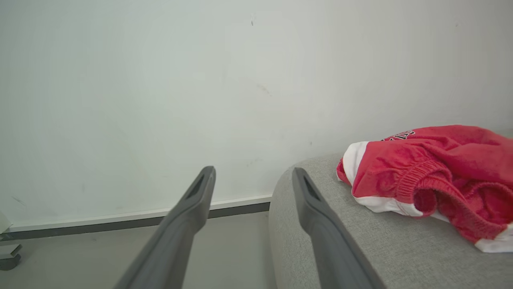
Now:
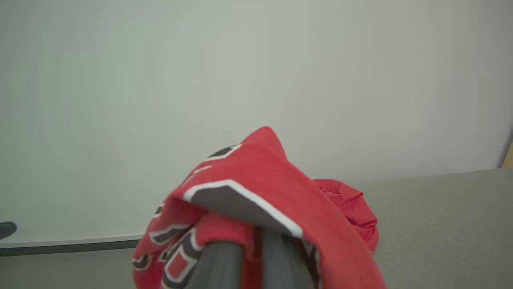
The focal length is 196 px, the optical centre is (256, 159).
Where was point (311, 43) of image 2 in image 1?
out of view
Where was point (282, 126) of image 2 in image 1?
[330, 61]
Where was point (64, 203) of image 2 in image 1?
[76, 176]
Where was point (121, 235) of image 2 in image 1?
[144, 208]
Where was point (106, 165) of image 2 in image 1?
[113, 129]
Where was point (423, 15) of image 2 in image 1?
out of view
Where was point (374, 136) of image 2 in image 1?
[453, 71]
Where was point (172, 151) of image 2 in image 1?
[188, 106]
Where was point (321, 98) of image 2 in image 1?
[387, 16]
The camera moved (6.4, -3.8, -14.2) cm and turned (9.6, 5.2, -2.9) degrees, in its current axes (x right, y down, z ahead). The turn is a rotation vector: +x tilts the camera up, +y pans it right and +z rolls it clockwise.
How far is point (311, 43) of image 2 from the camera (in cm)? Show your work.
Same point in image 1: out of view, so can't triangulate
Depth by eye ≈ 61.4 cm
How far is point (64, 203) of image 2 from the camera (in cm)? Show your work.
Same point in image 1: (76, 176)
Lens distortion: too large to triangulate
Depth by eye ≈ 67.9 cm
